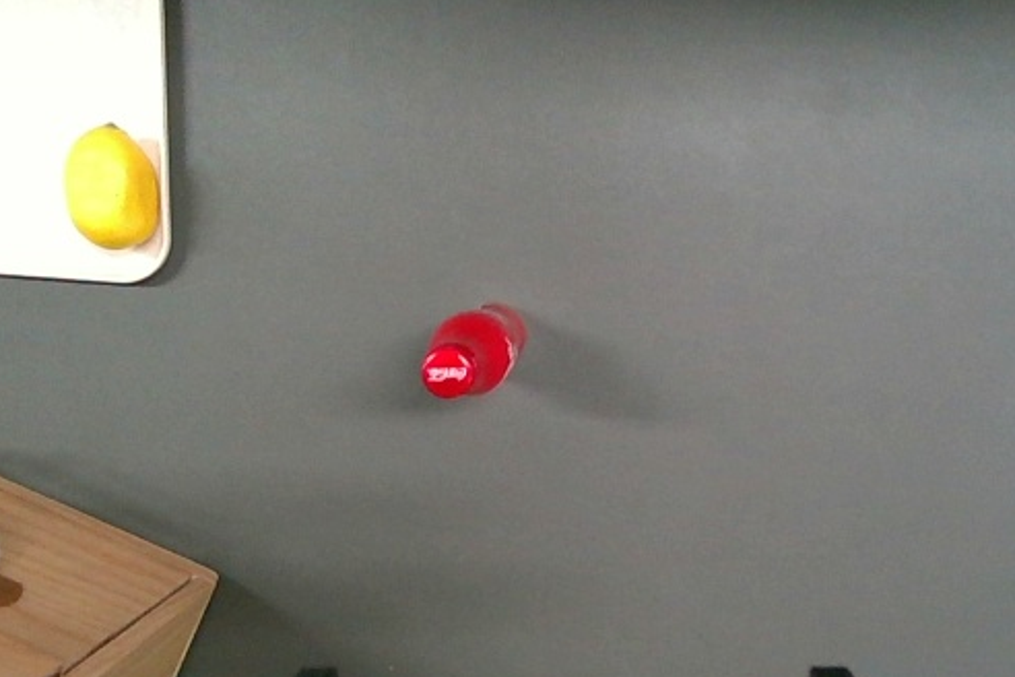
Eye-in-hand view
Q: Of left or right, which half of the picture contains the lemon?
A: Left.
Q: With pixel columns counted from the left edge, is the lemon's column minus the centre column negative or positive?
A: Negative.
